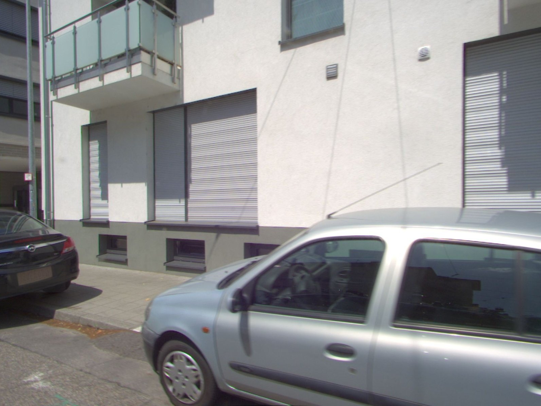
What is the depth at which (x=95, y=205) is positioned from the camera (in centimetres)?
861

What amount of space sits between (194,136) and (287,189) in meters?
2.50

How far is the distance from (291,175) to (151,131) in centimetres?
371

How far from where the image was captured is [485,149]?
446cm

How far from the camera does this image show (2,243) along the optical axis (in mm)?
4356

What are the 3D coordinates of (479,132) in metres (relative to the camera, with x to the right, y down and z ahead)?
(2.79, -0.90, 4.49)

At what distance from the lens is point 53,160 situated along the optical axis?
365 inches

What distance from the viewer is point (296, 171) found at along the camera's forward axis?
18.3ft

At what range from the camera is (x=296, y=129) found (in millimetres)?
5538

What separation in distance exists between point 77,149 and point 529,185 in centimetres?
952

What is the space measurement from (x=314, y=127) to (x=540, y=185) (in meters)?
3.07

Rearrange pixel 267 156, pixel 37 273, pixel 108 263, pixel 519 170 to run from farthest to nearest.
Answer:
1. pixel 108 263
2. pixel 267 156
3. pixel 37 273
4. pixel 519 170

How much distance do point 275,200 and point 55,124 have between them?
23.7ft

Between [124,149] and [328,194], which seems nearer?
[328,194]

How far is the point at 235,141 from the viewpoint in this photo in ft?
21.0

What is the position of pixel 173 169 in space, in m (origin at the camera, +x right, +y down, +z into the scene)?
(-2.11, -0.70, 7.23)

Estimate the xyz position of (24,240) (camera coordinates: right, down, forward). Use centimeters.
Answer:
(-342, 51, 457)

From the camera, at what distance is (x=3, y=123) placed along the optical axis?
1299 centimetres

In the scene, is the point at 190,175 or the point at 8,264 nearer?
the point at 8,264

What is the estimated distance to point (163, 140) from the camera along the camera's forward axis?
737cm

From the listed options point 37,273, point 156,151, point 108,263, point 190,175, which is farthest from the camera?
point 108,263

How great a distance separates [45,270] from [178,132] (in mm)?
3636

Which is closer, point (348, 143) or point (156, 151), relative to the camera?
point (348, 143)
